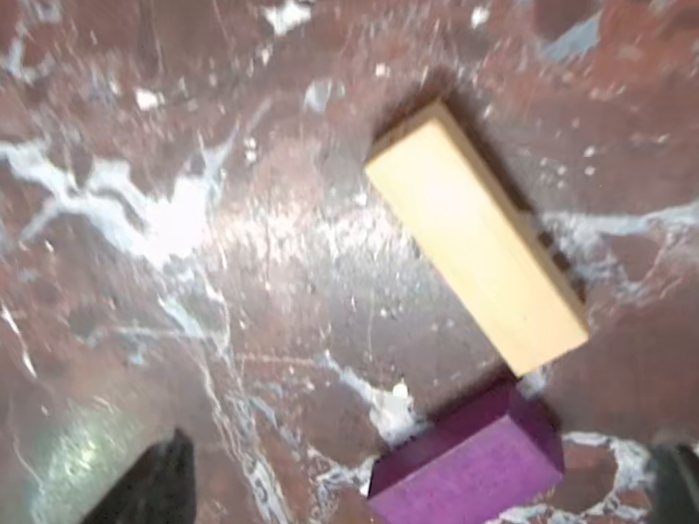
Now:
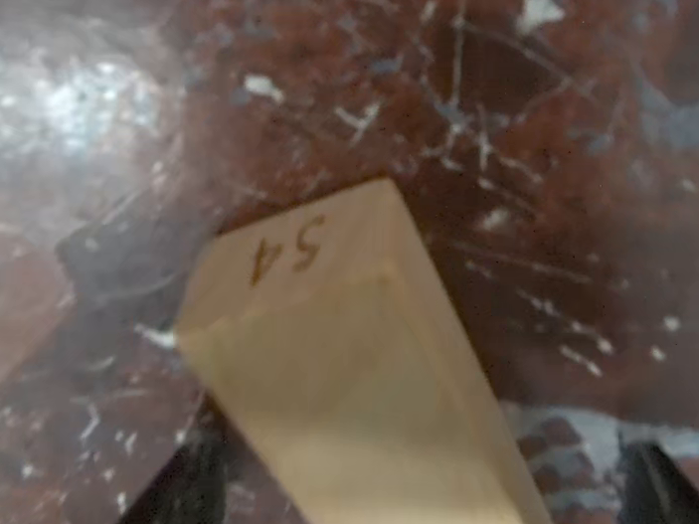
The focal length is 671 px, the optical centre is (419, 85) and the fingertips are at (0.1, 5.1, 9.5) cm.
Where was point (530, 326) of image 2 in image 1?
[522, 164]
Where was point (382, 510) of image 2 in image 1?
[464, 250]
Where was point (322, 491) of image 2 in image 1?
[433, 244]
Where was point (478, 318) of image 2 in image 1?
[497, 163]
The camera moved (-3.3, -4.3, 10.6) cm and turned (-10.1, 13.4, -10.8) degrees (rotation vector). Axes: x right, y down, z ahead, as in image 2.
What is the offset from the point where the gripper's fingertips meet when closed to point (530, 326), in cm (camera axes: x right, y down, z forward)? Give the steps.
In image 1: (522, 164)
Lens distortion: small
With the camera's turn undone = (522, 164) rotated by (10.1, -13.4, 10.8) degrees = (359, 48)
Disparity in y = 48 - 326 = -278 px
Pixels from centre = 48 - 85 = -37 px
Depth = (focal length * move down - pixels from centre * move ahead) / disparity = (671 * (-4.3) - (-37) * 10.6) / (-278) = (-2885.3 - (-392.2)) / (-278) = -2493.1 / (-278) = 9.0 cm
Right of the camera ≈ 1.5 cm
Down from the camera ≈ 3.0 cm
From the fingertips = (right, down, depth) - fingertips = (1.5, 3.0, 9.0) - (0.1, 5.1, 9.5) = (1.4, -2.1, -0.5) cm
If I closed now, would that point be between the fingertips? no
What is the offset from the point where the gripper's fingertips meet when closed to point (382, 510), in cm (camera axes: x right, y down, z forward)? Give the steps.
In image 1: (464, 250)
Lens distortion: small
With the camera's turn undone = (464, 250) rotated by (10.1, -13.4, 10.8) degrees = (287, 121)
Disparity in y = 121 - 510 = -389 px
Pixels from centre = 121 - 85 = 36 px
Depth = (focal length * move down - pixels from centre * move ahead) / disparity = (671 * (-4.3) - 36 * 10.6) / (-389) = (-2885.3 - 381.6) / (-389) = -3266.9 / (-389) = 8.4 cm
Right of the camera ≈ -0.5 cm
Down from the camera ≈ 5.0 cm
From the fingertips = (right, down, depth) - fingertips = (-0.5, 5.0, 8.4) - (0.1, 5.1, 9.5) = (-0.6, -0.1, -1.1) cm
If I closed now, would that point be between the fingertips? yes
